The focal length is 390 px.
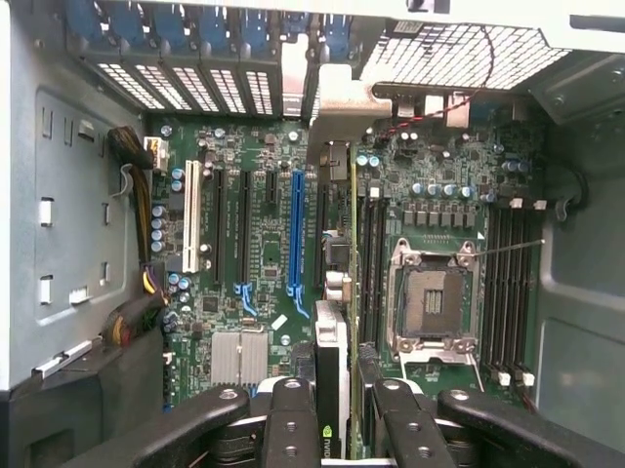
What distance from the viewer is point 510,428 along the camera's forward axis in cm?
8.5

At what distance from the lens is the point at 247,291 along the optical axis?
0.302 meters

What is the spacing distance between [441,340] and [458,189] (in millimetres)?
127

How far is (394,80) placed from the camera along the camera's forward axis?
27.4cm

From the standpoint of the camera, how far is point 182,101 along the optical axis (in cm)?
27.5

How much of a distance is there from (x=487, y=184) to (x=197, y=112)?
0.243m

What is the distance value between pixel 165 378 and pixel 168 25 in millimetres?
254

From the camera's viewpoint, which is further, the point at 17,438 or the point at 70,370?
the point at 70,370

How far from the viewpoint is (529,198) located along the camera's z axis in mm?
314

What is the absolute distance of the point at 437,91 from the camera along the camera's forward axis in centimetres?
28.4

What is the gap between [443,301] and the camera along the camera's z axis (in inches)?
12.58

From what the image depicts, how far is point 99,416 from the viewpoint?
0.639ft

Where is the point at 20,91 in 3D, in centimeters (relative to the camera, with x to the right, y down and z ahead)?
(-12.7, -6.5, 16.6)

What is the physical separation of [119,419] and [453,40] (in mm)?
284

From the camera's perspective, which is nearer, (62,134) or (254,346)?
(62,134)

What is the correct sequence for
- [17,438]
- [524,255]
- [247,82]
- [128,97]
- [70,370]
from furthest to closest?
[524,255], [128,97], [247,82], [70,370], [17,438]

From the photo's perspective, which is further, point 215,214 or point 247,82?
point 215,214

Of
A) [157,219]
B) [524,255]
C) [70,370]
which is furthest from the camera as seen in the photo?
[524,255]

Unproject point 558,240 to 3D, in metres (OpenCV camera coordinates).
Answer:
(0.202, 0.001, 0.311)

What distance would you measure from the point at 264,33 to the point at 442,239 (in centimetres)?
21.3

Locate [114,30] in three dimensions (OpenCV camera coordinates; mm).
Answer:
(-97, -103, 187)

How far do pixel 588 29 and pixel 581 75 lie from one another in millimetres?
54

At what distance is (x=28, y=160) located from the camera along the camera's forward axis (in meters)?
0.172
